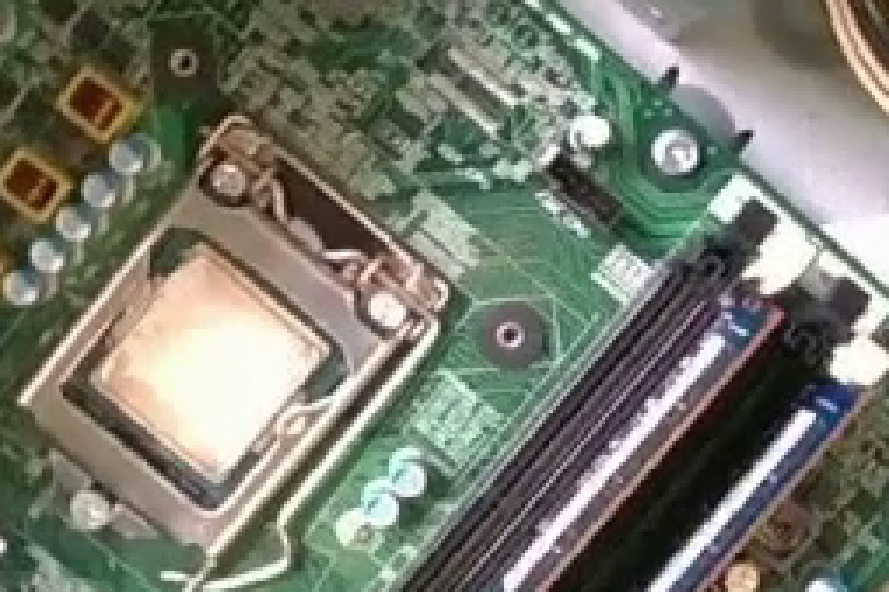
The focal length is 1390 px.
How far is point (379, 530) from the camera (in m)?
0.252
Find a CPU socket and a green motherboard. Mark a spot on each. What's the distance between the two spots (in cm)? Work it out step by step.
CPU socket: pixel (264, 317), depth ≈ 24.4 cm
Green motherboard: pixel (124, 211), depth ≈ 24.5 cm
Gap across the image ≈ 3.1 cm
Depth gap = 24.5 - 24.4 = 0.1 cm
Straight-line distance = sqrt(gap across the image^2 + depth gap^2) = sqrt(3.1^2 + 0.1^2) = 3.1 cm
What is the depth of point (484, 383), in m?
0.250
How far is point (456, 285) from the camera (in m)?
0.248
